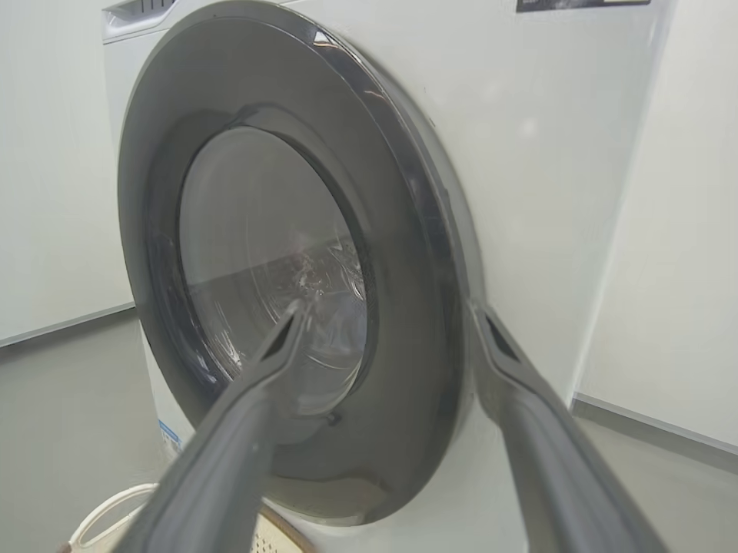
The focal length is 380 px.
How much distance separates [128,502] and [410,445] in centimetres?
42.7

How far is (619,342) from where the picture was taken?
81.9cm

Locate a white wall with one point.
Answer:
(729, 230)

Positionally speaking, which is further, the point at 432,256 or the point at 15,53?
the point at 15,53

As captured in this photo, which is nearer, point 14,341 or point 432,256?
point 432,256

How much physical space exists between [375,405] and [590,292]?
187 millimetres

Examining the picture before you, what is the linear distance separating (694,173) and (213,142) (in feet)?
2.691

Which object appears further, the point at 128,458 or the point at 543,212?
the point at 128,458

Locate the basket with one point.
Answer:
(268, 530)

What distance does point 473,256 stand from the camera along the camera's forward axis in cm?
26.4

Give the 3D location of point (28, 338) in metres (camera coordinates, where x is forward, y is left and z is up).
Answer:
(1.098, 1.026, -0.185)

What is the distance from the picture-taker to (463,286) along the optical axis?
0.814ft

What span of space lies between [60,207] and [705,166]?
1.585 m

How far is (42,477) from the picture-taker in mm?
688

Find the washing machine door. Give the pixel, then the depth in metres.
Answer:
[406, 269], 0.265 metres

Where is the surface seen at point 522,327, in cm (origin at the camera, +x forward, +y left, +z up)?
(26.5, -11.1, -3.7)

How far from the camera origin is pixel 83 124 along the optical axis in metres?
1.108

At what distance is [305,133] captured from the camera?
0.995 feet

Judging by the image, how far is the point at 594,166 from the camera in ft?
0.730

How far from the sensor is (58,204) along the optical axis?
1097mm
